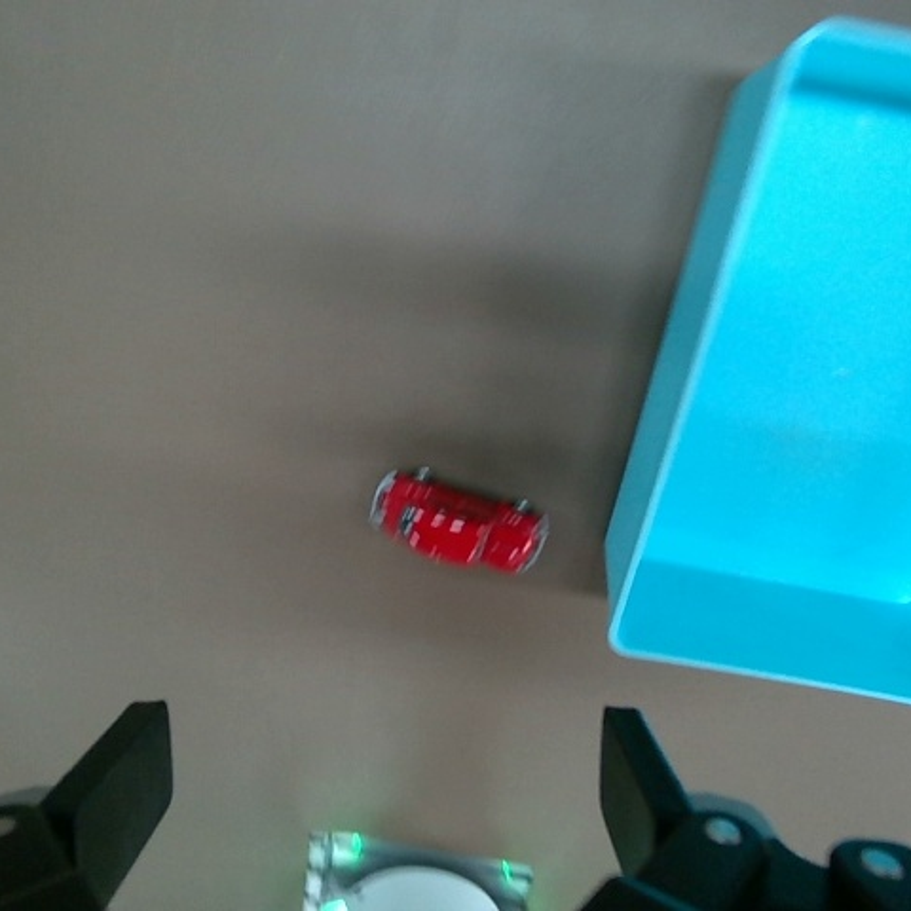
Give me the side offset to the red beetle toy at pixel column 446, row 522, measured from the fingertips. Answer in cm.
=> Just about 1.7 cm right.
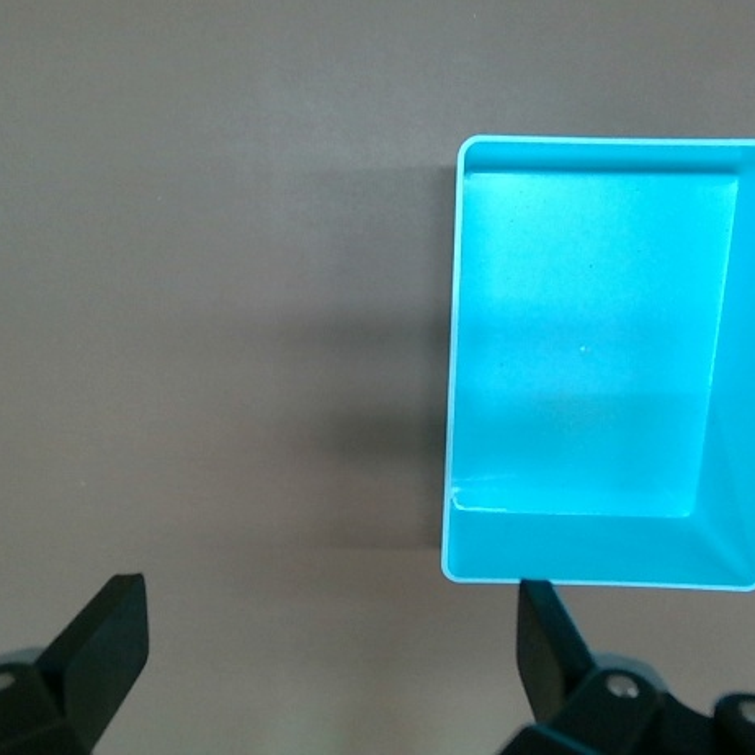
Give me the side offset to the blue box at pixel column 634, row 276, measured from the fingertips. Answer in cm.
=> Just about 22.3 cm right.
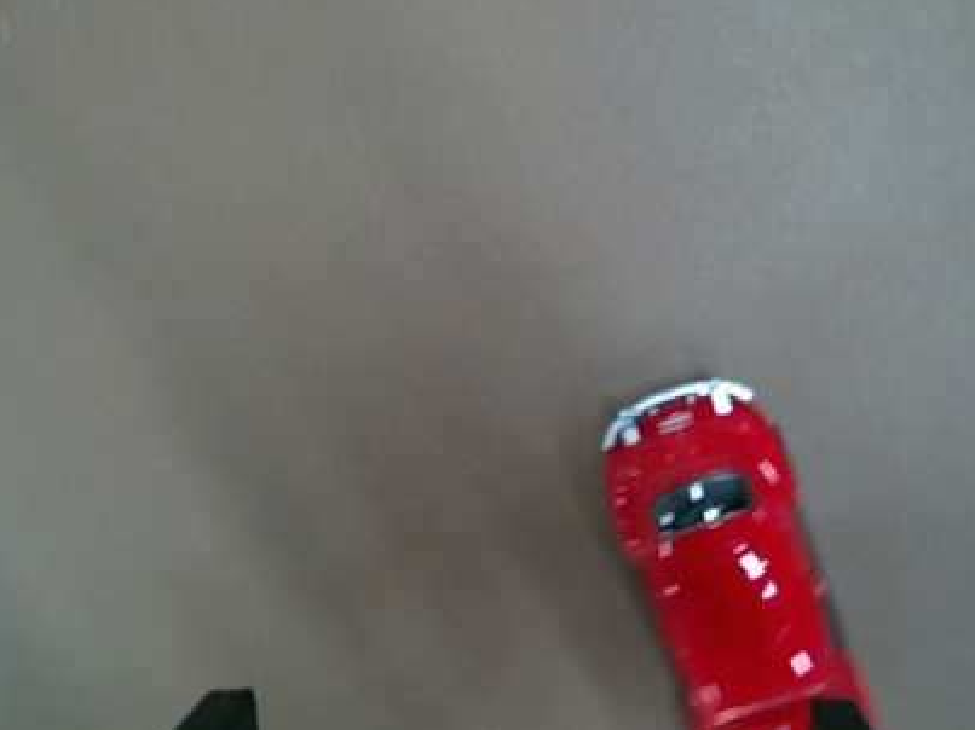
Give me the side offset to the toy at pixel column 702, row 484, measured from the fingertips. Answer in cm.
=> Just about 3.5 cm right.
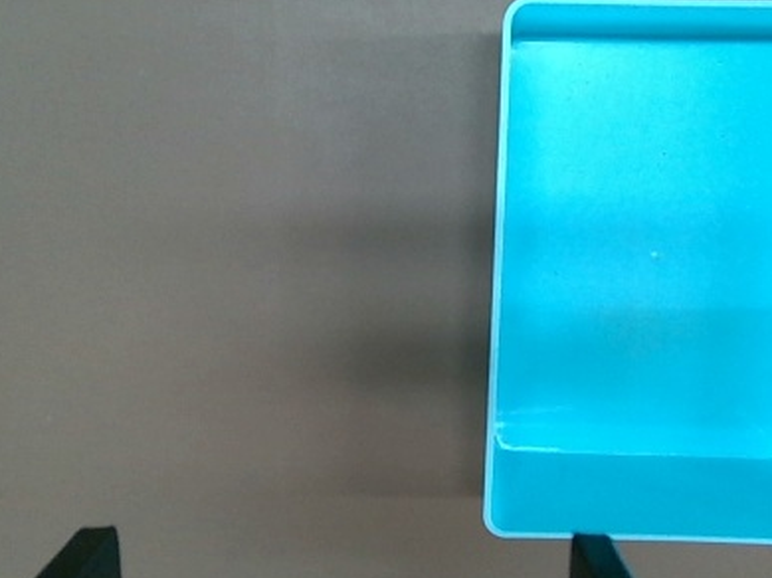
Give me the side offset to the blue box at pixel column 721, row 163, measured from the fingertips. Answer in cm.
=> Just about 22.9 cm right.
